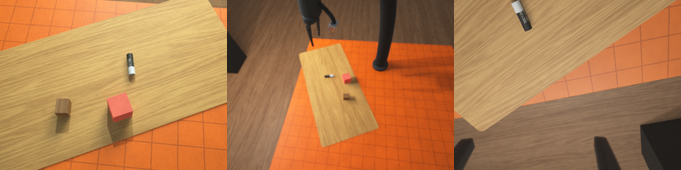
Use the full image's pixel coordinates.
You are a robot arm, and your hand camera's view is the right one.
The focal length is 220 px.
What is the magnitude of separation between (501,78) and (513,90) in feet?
0.111

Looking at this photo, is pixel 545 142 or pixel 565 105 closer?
pixel 565 105

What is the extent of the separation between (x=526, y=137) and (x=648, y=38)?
4.790 ft

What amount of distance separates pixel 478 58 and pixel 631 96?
132.0cm

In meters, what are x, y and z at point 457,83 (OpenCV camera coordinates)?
(-0.217, -0.002, 0.432)

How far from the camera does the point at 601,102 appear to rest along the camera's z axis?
1587mm

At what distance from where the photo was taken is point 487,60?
1.354 ft

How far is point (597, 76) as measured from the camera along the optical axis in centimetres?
44.1

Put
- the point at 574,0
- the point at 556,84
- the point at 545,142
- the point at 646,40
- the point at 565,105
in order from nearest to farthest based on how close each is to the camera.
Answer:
the point at 574,0 → the point at 646,40 → the point at 556,84 → the point at 565,105 → the point at 545,142

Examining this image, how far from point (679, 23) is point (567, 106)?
123.2 cm

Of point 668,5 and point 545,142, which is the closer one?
point 668,5

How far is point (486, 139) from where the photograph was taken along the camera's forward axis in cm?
169.6

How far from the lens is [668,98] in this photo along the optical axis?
62.84 inches

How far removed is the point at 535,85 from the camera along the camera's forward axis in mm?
442

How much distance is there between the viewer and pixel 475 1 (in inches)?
14.31

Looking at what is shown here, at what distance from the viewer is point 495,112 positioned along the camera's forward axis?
468mm

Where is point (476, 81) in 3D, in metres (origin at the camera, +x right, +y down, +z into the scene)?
(-0.178, -0.008, 0.431)

